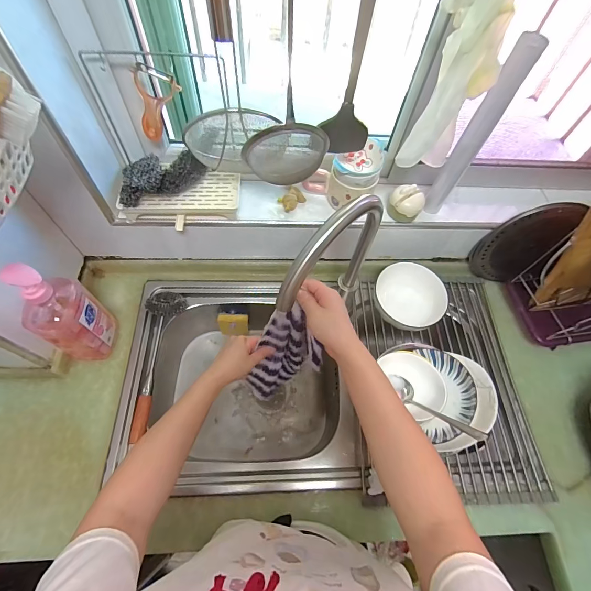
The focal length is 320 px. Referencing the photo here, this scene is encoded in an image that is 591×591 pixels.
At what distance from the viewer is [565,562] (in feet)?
1.838

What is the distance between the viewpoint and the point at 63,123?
18.59 inches

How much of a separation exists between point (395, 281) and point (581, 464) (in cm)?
49.3

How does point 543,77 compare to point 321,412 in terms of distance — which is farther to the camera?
point 543,77

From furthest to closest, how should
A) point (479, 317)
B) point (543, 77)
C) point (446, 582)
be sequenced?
point (543, 77), point (479, 317), point (446, 582)

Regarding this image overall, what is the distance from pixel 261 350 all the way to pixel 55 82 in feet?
1.592

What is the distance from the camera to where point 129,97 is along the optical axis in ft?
1.797

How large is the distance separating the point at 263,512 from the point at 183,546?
13.4 cm

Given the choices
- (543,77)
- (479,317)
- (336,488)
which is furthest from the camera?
(543,77)

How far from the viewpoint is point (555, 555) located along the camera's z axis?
569 millimetres

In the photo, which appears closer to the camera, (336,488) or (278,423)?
(336,488)

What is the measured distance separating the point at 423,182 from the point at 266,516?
0.696m

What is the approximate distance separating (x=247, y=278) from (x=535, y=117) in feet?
3.682

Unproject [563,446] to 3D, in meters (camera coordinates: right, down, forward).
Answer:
(0.518, 0.291, 0.625)

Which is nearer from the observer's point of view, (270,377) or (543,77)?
(270,377)

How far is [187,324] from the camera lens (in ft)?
2.714

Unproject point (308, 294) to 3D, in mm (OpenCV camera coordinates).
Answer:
(18, -1, 434)

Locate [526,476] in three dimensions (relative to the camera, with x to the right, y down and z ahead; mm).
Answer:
(434, 340, 606)

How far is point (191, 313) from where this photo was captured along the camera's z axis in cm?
83.1

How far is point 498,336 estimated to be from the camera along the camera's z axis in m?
0.738

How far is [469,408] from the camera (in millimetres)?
548

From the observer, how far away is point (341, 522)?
1.835 feet
